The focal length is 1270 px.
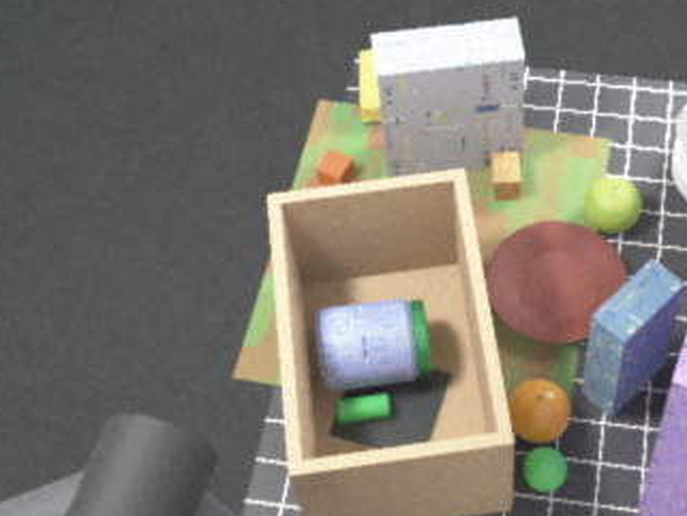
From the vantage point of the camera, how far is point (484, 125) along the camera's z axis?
4.624 feet

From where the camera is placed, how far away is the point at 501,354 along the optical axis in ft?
4.46

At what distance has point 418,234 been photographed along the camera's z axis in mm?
1357

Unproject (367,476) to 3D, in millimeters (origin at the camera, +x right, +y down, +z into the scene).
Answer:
(22, 196, 1153)

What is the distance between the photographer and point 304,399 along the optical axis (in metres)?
1.26

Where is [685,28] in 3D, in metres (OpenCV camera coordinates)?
(0.682, -0.457, 2.483)

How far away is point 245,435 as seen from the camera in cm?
213.1

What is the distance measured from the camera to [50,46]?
2.62m

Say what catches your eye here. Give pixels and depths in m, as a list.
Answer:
- block [506,176]: 1.430 m
- jar [373,343]: 1.286 m
- box [450,95]: 1.359 m
- plate [553,279]: 1.395 m

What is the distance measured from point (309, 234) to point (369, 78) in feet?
0.91

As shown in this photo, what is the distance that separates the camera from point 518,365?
135.0 centimetres

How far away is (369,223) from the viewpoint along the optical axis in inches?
52.35
